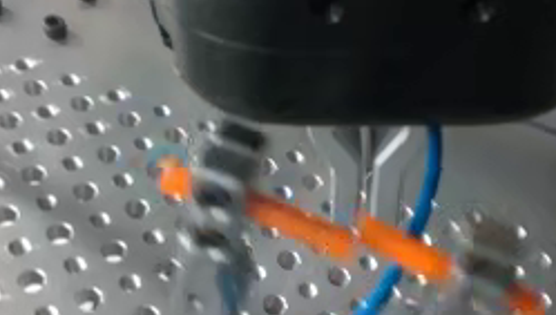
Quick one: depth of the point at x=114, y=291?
0.236 meters.
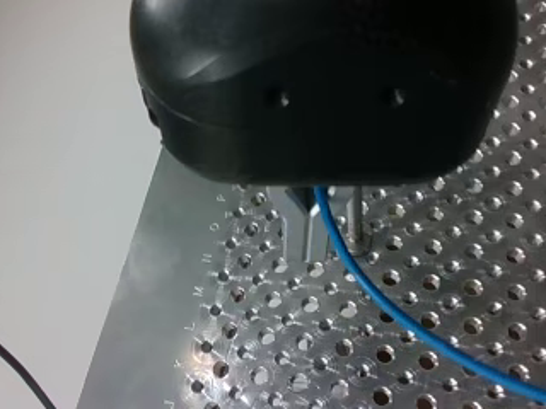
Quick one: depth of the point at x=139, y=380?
0.269 meters.
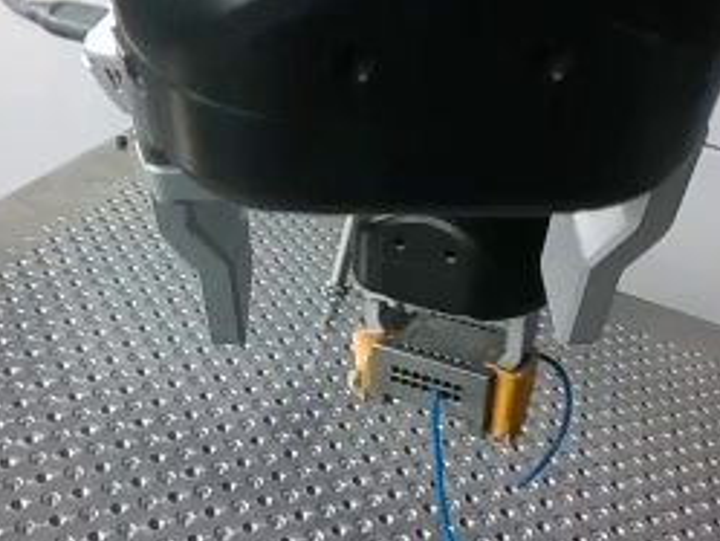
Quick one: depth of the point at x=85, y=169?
0.717 meters.
